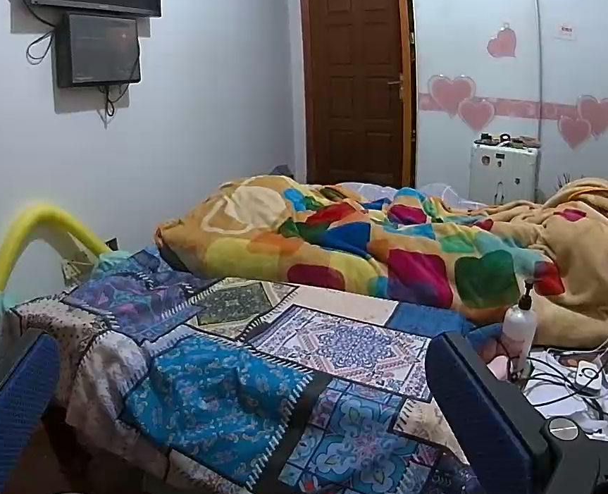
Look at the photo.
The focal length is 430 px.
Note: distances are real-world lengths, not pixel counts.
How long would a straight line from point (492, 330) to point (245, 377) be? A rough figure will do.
0.5 metres
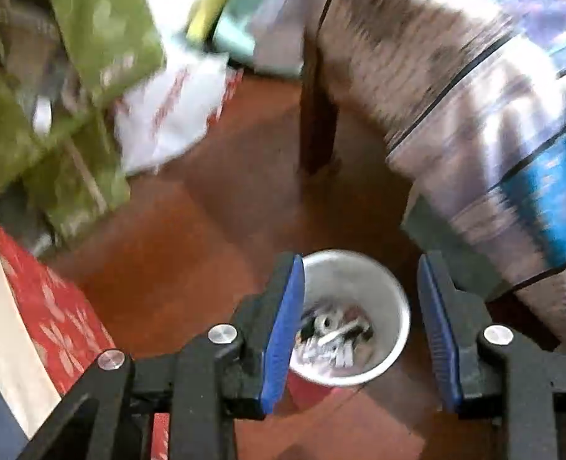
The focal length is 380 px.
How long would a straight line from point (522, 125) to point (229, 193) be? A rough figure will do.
0.6 metres
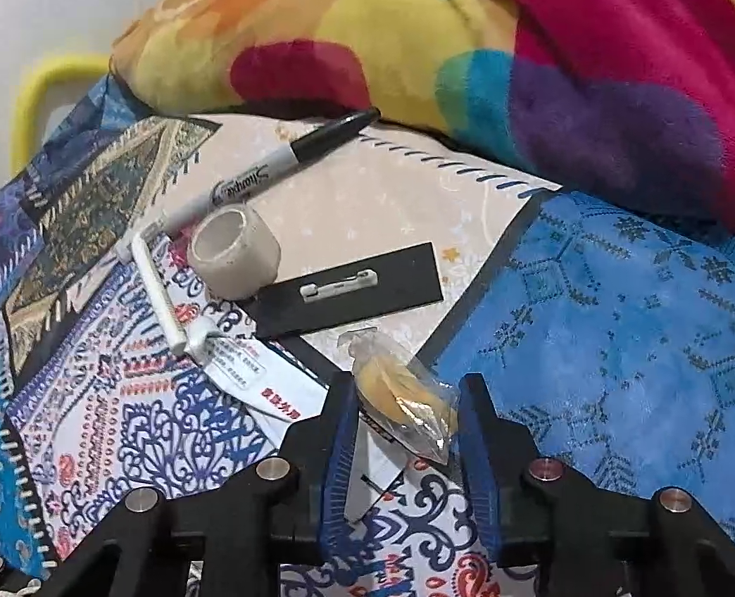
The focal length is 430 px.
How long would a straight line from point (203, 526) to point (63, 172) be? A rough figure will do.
0.4 metres
